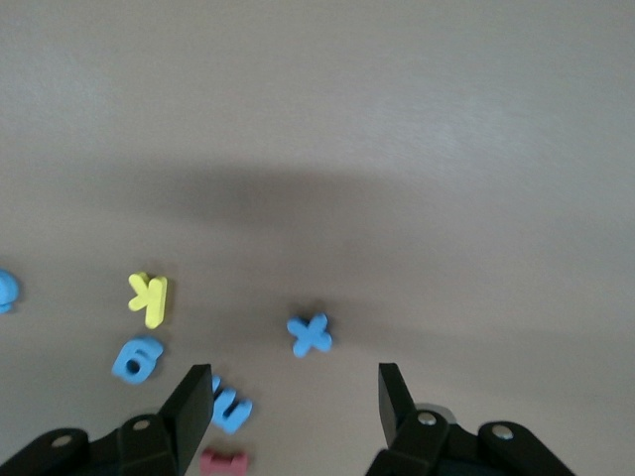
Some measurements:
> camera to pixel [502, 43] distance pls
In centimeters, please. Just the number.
20.3
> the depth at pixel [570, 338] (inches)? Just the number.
9.1
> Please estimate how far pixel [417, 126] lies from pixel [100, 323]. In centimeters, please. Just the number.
23.9
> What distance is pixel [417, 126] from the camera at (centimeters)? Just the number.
21.5
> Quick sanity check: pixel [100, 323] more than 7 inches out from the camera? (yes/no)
yes
